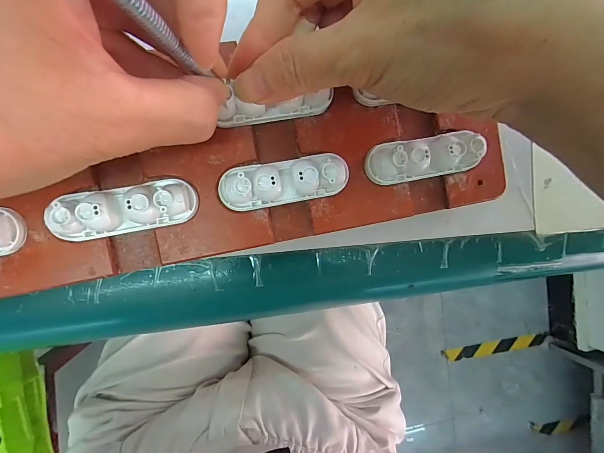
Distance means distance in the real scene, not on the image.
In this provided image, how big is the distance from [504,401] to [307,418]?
3.956 feet

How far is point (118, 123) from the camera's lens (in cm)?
8.8

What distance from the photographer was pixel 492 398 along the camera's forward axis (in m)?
1.153

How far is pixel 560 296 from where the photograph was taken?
109.6cm

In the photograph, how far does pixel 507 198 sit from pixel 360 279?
10.4 centimetres

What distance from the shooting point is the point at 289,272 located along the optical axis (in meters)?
0.181

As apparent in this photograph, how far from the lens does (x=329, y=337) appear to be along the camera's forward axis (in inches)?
13.05

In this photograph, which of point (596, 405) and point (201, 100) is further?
point (596, 405)

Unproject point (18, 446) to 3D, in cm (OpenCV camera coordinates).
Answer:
(-35.8, 27.8, 40.4)

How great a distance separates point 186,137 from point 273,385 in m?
0.283

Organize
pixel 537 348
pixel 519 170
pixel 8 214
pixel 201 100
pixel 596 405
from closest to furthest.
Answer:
pixel 201 100, pixel 8 214, pixel 519 170, pixel 596 405, pixel 537 348

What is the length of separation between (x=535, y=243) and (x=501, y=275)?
2.9cm

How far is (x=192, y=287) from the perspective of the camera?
0.173 metres

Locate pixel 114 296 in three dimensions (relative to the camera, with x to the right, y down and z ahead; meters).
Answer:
(-0.098, 0.037, 0.167)

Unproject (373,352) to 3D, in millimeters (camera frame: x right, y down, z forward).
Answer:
(81, 143, 362)

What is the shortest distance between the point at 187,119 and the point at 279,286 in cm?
10.7

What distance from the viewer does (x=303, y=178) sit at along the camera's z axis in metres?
0.145

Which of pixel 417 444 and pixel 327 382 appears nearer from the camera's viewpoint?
pixel 327 382

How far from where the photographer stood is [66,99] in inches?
3.05

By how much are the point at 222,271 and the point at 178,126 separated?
0.091 meters

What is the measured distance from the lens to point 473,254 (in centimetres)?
19.3

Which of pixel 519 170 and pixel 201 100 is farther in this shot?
pixel 519 170

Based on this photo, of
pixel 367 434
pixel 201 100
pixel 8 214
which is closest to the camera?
pixel 201 100
